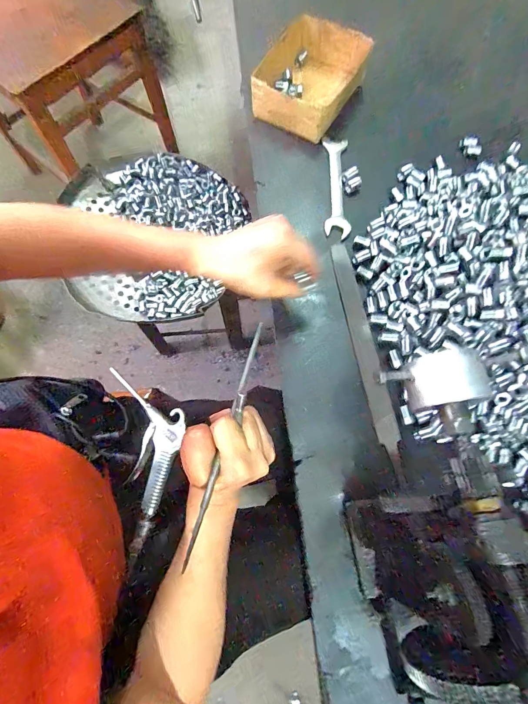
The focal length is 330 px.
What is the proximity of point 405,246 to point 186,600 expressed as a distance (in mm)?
462

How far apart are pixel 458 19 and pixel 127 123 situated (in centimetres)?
112.4

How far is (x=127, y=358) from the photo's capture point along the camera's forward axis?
97.7 cm

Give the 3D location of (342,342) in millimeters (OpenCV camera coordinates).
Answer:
(94, -11, 388)

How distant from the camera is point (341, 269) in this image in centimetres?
41.2

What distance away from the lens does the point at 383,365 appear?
37.0 cm

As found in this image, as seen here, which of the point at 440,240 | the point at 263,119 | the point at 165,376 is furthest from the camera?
the point at 165,376

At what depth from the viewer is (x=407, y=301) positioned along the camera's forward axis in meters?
0.39

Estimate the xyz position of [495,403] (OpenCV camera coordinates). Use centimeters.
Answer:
(23.8, 5.3, 33.7)

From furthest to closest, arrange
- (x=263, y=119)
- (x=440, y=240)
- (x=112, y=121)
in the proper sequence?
(x=112, y=121), (x=263, y=119), (x=440, y=240)

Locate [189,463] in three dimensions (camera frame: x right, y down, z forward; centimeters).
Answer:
(-6.3, 9.4, 27.6)

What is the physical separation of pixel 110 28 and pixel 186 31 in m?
0.80

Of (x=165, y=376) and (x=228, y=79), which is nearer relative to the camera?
(x=165, y=376)

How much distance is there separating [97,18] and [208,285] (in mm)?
720

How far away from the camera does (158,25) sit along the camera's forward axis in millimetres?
1325

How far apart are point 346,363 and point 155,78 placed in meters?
1.56

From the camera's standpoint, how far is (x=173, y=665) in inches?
11.72

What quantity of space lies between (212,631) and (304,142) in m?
0.61

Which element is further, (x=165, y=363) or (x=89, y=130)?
(x=89, y=130)

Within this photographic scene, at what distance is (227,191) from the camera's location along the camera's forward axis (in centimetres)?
68.6

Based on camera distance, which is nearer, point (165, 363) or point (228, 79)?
point (165, 363)

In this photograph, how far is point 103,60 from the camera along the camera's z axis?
0.81 meters

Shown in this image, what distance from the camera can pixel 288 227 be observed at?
0.973 ft
